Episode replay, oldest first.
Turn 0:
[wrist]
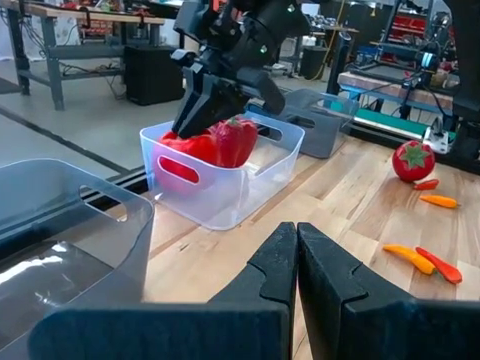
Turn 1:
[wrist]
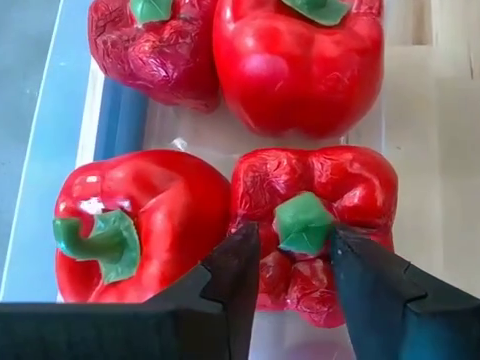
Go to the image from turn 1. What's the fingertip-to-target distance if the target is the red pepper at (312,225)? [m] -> 0.009 m
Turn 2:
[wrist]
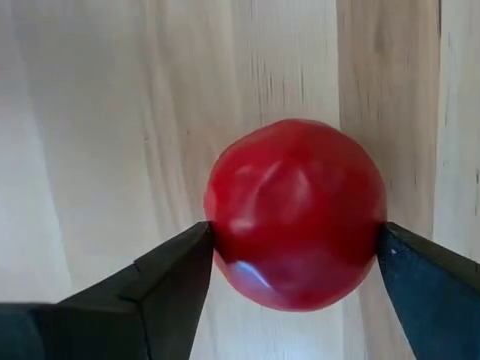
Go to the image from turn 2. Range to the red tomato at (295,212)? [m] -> 0.095 m
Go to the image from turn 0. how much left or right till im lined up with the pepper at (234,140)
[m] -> Left 0.058 m
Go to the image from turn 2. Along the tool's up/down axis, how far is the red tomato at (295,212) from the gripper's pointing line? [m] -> Up 0.015 m
